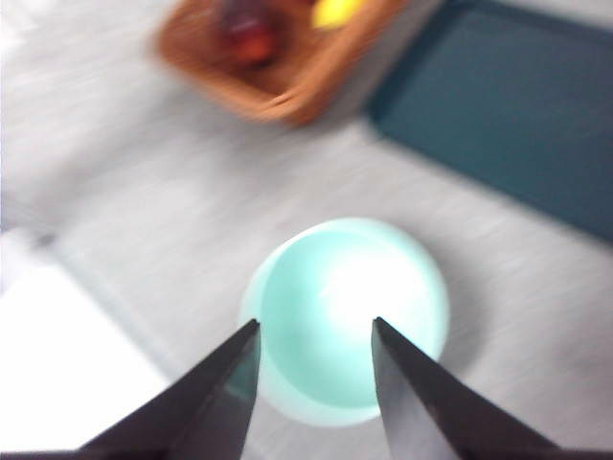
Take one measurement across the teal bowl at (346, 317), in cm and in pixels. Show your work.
Actual size: about 15.7 cm
Edge pixels: (261, 395), (419, 244)
Size in pixels = sqrt((419 - 261)^2 + (395 - 244)^2) = 219 px
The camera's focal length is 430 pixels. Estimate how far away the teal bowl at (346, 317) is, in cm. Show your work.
Depth = focal length * actual size / size in pixels = 430 * 15.7 / 219 = 30.8 cm
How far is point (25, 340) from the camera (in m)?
0.40
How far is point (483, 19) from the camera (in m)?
0.36
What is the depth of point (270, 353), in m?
0.29
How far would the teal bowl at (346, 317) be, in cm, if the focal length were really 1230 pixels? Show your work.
Depth = focal length * actual size / size in pixels = 1230 * 15.7 / 219 = 88.2 cm
